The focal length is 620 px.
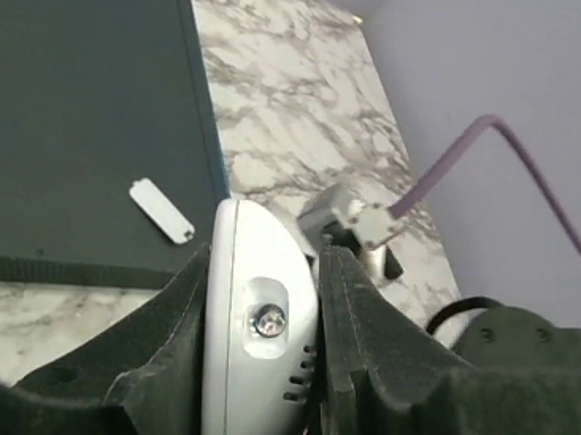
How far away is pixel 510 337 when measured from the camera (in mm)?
283

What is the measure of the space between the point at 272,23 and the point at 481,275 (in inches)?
19.32

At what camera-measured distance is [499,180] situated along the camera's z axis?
0.941 m

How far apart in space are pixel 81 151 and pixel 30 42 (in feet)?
0.328

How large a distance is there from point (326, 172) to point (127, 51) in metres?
0.327

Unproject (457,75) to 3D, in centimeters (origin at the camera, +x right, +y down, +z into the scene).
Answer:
(27.5, -23.4, 100.2)

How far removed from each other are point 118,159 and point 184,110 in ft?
0.356

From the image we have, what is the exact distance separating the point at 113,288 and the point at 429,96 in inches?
27.60

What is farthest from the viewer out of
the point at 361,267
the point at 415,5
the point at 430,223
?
the point at 415,5

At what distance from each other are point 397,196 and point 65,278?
571 mm

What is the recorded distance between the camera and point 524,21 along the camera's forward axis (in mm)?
933

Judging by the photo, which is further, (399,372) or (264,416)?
(264,416)

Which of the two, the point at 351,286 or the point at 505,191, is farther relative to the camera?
the point at 505,191

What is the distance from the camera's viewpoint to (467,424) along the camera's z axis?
0.111 feet

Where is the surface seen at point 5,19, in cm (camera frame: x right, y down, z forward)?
(-22.4, -15.5, 48.3)

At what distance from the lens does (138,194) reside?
50.4 cm

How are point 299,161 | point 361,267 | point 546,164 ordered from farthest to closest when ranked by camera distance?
point 546,164 > point 299,161 > point 361,267

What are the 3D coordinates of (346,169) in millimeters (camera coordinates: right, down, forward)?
(78, -67, 855)

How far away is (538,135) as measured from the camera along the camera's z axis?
904mm

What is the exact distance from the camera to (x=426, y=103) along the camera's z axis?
1.037 metres

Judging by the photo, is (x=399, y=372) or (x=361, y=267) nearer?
(x=399, y=372)

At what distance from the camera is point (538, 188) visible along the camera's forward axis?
2.946 feet

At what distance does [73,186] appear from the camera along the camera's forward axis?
18.34 inches
